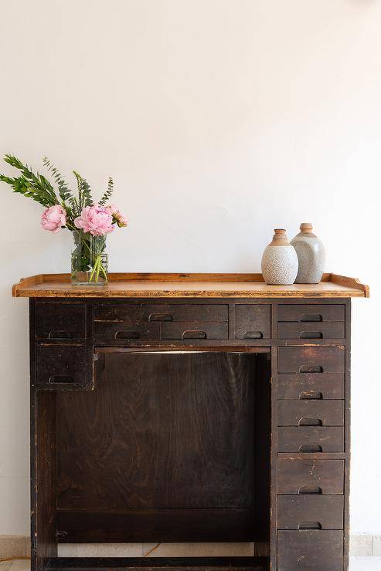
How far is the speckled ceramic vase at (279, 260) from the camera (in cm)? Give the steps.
Endpoints: (279, 228), (279, 285)
Physical size ≈ 21.4 cm
Size in pixels = 285 − 228 = 57 px
Focal length ≈ 550 px
Depth = focal length × physical size ÷ size in pixels = 550 × 21.4 ÷ 57 = 206.5 cm
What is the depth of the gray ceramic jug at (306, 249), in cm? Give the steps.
Endpoints: (305, 222), (311, 284)
Physical size ≈ 24.2 cm
Size in pixels = √((311 − 305)² + (284 − 222)²) = 62 px
Depth = focal length × physical size ÷ size in pixels = 550 × 24.2 ÷ 62 = 214.7 cm
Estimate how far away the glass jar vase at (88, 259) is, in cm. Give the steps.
Endpoints: (82, 232), (82, 284)
Physical size ≈ 19.7 cm
Size in pixels = 284 − 232 = 52 px
Depth = focal length × physical size ÷ size in pixels = 550 × 19.7 ÷ 52 = 208.4 cm
